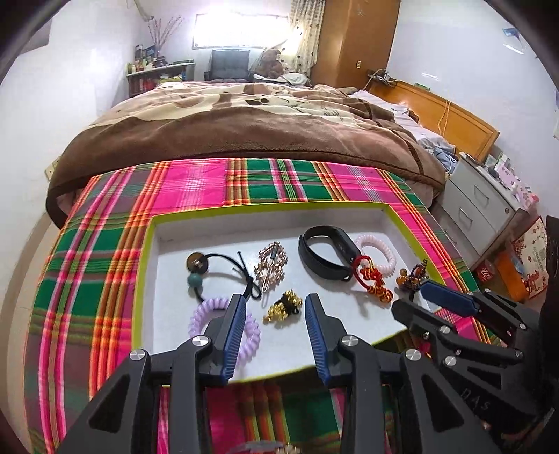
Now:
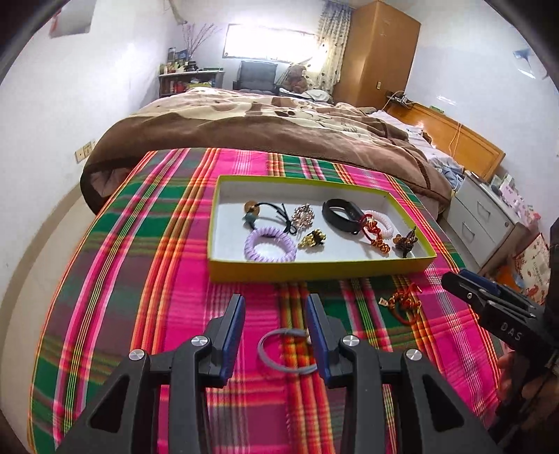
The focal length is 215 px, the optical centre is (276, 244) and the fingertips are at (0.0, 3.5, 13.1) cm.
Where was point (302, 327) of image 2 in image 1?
[273, 437]
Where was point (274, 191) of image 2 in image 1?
[232, 226]
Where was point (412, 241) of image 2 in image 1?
[423, 281]
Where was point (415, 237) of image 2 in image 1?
[426, 276]
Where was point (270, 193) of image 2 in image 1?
[227, 229]
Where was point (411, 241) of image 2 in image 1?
[421, 282]
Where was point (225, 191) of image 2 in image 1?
[165, 235]
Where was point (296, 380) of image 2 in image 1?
out of view
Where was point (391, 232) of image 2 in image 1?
[393, 264]
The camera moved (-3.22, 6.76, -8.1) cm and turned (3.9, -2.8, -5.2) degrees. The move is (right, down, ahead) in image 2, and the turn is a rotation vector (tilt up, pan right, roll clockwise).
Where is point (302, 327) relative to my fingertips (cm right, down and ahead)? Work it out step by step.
Same point in image 1: (273, 437)
Lens distortion: too large to triangulate
Depth ≈ 17.7 cm
Right of the camera ≈ 2.3 cm
Down from the camera ≈ 7.2 cm
Offset = (right, down, depth) - fingertips = (2.3, 7.2, 17.7) - (0.0, 3.5, 13.1) = (2.3, 3.7, 4.6) cm
Between the fingers? no
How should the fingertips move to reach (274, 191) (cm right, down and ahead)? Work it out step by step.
Same point in image 1: (232, 226)
Lens distortion: small
With the camera's turn undone = (232, 226) rotated by (-3.9, 2.8, 5.2) degrees = (244, 237)
Disparity in y = 237 - 191 = 46 px
Pixels from centre = 237 - 244 = -7 px
Depth = (focal length · move down - pixels from centre · move ahead) / disparity = (215 · 6.76 - (-7) · (-8.1)) / 46 = (1453.4 - 56.7) / 46 = 1396.7 / 46 = 30.4 cm
Right of the camera = (x - centre x) · depth / focal length = (274 - 276) · 30.4 / 215 = -0.3 cm
Down from the camera = (y - centre y) · depth / focal length = (191 - 244) · 30.4 / 215 = -7.5 cm
Offset = (right, down, depth) - fingertips = (-0.3, -7.5, 30.4) - (0.0, 3.5, 13.1) = (-0.3, -11.0, 17.3) cm
Between the fingers? no
